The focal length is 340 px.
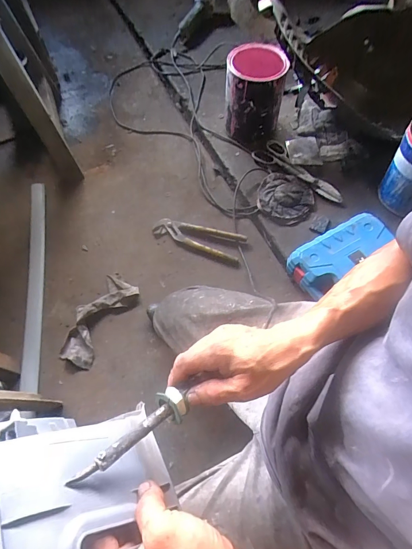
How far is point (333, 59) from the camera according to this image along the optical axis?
36.96 inches

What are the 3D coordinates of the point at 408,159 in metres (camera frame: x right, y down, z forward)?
(0.453, -0.257, 0.762)

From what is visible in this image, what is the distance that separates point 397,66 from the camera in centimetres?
92.3

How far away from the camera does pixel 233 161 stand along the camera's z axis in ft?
3.233

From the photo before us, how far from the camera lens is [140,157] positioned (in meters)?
1.029

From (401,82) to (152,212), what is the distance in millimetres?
767

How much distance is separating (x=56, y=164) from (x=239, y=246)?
1.861 feet

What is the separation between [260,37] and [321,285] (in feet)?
3.292

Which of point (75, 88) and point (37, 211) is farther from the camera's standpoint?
point (75, 88)

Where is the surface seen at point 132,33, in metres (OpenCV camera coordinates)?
(-0.283, -0.926, 1.308)

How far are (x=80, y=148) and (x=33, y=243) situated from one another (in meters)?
0.324

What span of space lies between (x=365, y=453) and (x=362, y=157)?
2.900 feet

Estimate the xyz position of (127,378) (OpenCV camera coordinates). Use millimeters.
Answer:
(-167, 222, 725)

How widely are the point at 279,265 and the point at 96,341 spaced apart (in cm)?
46.9

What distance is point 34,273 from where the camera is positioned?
34.22 inches

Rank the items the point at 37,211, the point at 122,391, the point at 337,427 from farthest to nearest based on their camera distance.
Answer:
the point at 37,211
the point at 122,391
the point at 337,427

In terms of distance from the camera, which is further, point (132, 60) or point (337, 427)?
point (132, 60)

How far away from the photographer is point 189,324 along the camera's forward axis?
616 millimetres

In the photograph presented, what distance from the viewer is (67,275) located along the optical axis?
836mm

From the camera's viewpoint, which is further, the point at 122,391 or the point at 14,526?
the point at 122,391

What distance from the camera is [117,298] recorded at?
0.800 m

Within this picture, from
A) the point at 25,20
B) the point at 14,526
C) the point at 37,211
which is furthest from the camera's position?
the point at 25,20

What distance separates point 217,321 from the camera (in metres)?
0.574
